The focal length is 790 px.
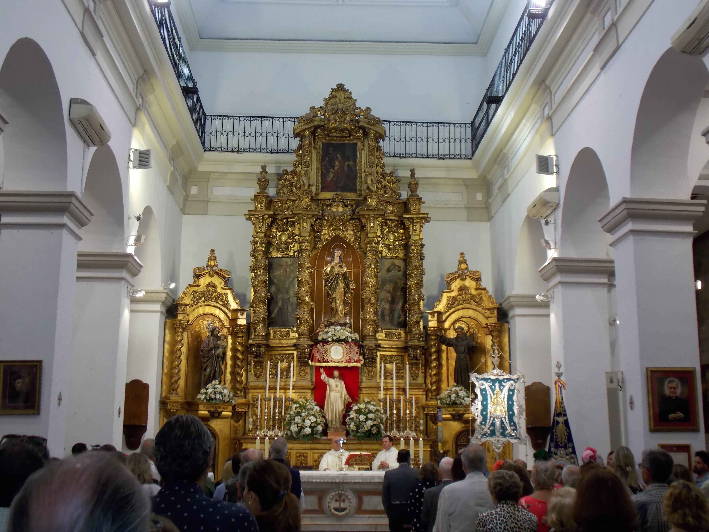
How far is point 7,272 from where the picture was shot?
8.76 meters

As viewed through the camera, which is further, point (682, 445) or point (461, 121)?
point (461, 121)

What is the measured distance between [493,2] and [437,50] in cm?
187

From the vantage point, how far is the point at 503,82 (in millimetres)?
15609

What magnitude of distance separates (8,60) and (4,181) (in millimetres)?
1508

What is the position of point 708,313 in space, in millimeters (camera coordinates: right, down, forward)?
(6248, 846, 13930)

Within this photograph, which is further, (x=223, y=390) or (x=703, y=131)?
(x=223, y=390)

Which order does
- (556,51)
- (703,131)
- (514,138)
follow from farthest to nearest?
(514,138)
(556,51)
(703,131)

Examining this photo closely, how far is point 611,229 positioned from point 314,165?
770 cm

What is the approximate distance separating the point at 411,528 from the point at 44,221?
17.2 ft

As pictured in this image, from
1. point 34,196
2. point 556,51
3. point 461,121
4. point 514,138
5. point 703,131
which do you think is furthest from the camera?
point 461,121

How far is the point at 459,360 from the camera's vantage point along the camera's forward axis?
14828 millimetres

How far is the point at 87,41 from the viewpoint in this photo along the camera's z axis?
31.0ft

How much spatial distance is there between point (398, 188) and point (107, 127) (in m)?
7.08

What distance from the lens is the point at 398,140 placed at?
17.8 meters

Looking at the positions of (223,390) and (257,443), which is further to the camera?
(223,390)

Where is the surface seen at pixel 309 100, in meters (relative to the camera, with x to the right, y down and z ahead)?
(-1.03, -3.77, 18.02)

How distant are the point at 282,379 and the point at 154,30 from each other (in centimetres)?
682

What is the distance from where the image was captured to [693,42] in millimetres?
6609

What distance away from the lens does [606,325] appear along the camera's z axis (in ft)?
37.8

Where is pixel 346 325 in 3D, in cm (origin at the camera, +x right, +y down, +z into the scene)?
(-14, 113, 1489)

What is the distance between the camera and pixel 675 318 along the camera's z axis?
8.73 metres

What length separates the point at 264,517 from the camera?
380cm
